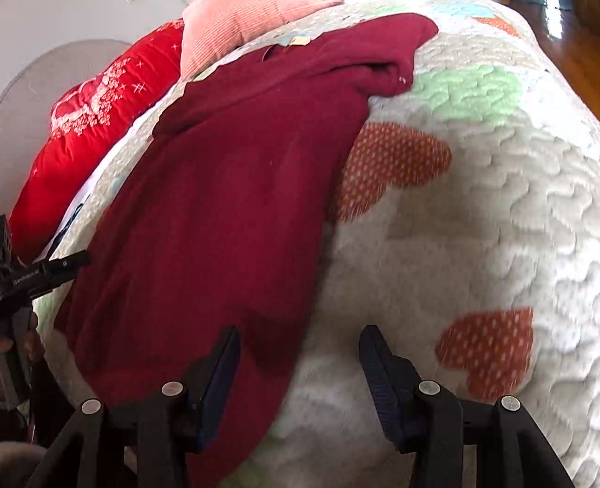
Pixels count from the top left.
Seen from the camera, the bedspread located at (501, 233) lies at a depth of 11.5 cm.
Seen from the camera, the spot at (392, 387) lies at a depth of 7.5 cm.
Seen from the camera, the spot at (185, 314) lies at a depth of 16.6 cm.
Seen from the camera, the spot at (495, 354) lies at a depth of 9.5 cm.
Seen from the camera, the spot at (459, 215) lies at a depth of 12.9 cm.
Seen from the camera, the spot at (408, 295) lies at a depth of 12.3 cm.
